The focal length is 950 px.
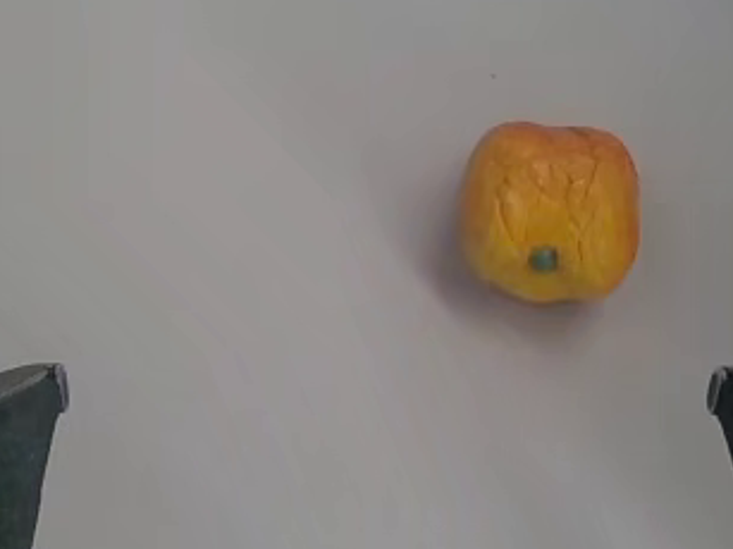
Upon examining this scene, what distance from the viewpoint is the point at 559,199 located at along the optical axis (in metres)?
0.239

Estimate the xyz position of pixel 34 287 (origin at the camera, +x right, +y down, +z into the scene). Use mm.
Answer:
(-94, 4, 263)

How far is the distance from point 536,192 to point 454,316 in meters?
0.046

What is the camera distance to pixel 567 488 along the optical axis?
9.67 inches

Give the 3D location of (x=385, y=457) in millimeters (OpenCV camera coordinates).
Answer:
(5, 48, 245)

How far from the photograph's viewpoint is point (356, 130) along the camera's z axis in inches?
11.73

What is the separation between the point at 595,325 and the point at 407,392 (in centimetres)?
5.9

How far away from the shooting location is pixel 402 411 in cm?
25.2

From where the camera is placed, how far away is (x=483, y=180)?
0.247 meters

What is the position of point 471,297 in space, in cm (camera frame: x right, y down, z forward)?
(3.0, 0.7, 27.0)

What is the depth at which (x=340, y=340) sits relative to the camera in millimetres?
261

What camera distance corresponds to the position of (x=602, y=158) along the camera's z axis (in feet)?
0.806

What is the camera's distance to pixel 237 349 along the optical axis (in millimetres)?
257

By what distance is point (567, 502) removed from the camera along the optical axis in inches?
9.60
